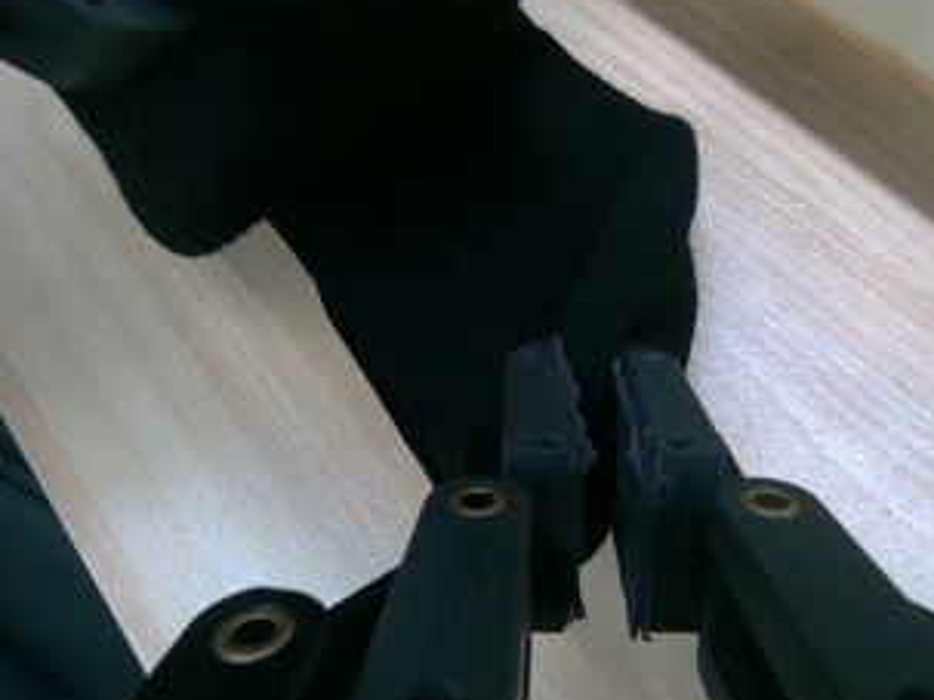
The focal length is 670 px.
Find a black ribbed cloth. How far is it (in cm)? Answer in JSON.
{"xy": [368, 112], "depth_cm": 10.3}
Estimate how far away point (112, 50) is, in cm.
8.0
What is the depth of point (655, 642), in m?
0.127
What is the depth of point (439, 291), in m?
0.138
